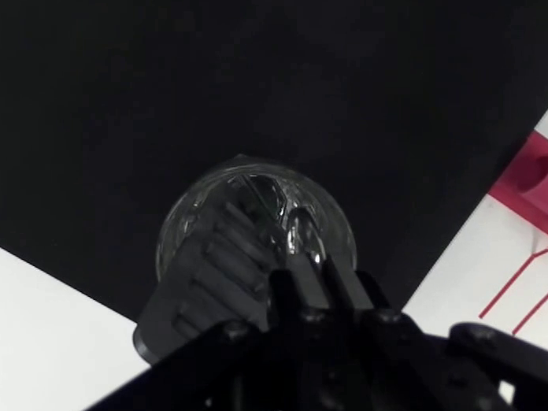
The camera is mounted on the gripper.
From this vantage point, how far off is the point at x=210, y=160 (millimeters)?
The point at x=210, y=160 appears at a camera distance of 326 mm.
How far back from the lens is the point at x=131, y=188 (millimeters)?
From where the picture was taken, the point at x=131, y=188 is about 325 mm away.
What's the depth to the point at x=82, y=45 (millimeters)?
From the viewpoint of this photo, the point at x=82, y=45 is 306 mm away.
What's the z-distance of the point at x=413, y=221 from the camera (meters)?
The camera sees the point at x=413, y=221 at a depth of 0.344 m.
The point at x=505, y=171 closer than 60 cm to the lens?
yes
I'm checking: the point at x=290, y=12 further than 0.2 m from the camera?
yes
